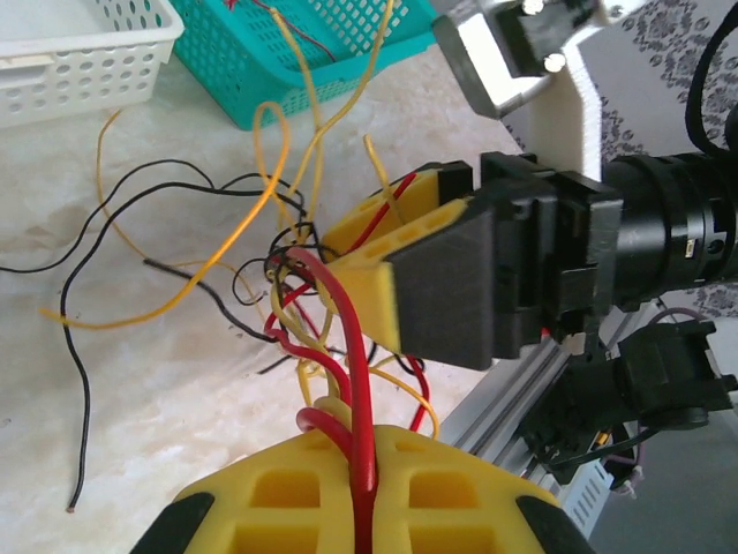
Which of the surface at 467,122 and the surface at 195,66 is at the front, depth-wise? The surface at 195,66
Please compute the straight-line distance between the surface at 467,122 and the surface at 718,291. 42.9 centimeters
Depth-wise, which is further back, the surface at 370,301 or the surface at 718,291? The surface at 718,291
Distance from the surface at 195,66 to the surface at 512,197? 35.6 centimeters
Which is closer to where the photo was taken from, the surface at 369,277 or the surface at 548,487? The surface at 369,277
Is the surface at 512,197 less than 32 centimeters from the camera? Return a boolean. True
